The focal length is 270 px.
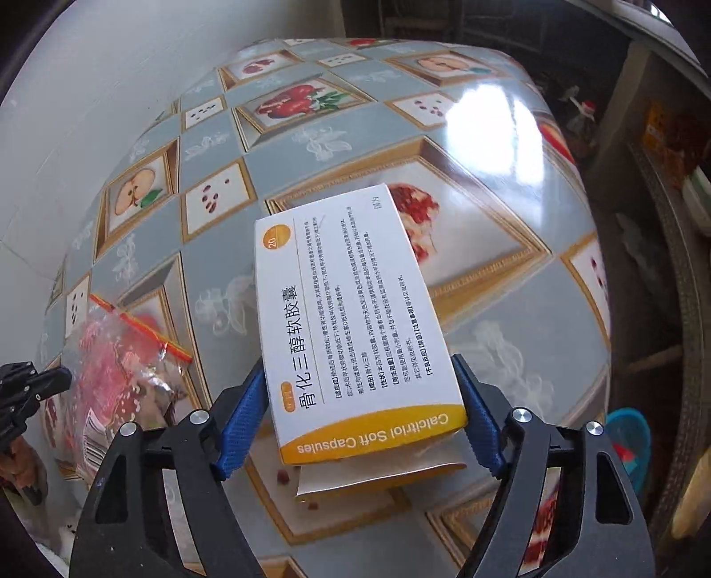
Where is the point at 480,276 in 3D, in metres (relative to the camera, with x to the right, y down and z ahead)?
(0.060, -0.008, 0.132)

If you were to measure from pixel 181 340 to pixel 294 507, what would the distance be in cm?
11.2

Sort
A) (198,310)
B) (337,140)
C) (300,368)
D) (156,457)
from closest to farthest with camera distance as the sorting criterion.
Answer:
1. (156,457)
2. (300,368)
3. (198,310)
4. (337,140)

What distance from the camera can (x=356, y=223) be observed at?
0.114 meters

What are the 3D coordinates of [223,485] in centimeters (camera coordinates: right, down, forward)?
(-7.2, 10.0, 10.1)

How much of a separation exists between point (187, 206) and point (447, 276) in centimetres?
20.2

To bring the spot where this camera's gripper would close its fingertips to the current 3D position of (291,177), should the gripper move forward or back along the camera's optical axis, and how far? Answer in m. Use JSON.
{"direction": "forward", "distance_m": 0.048}

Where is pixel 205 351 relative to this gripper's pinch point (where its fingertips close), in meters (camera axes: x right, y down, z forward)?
(-0.089, -0.004, 0.002)

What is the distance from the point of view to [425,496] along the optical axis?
9.3 cm

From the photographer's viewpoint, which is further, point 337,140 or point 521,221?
point 337,140

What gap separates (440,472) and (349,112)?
26.6 cm

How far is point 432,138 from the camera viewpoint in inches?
7.14

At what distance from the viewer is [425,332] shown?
0.092 meters

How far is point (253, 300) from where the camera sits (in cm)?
14.1

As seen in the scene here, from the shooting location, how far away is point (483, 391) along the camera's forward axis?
83 millimetres

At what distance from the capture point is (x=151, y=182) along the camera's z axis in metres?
0.208

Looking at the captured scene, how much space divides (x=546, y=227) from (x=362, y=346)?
0.446ft

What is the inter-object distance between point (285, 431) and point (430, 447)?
0.172 feet

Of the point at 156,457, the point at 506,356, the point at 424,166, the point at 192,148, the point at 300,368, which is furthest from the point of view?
the point at 192,148

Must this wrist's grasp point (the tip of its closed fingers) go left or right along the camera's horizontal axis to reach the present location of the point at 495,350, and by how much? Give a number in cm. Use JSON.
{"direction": "right", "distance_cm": 6.1}

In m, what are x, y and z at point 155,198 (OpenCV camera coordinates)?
(-0.199, -0.090, 0.194)

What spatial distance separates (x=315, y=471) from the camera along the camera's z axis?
0.275 ft

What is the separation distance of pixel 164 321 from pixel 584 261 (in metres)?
0.267

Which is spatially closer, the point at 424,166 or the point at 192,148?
the point at 424,166

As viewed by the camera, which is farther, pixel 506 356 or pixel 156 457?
pixel 506 356

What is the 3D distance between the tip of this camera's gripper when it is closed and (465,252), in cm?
7.9

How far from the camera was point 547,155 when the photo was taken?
0.546 feet
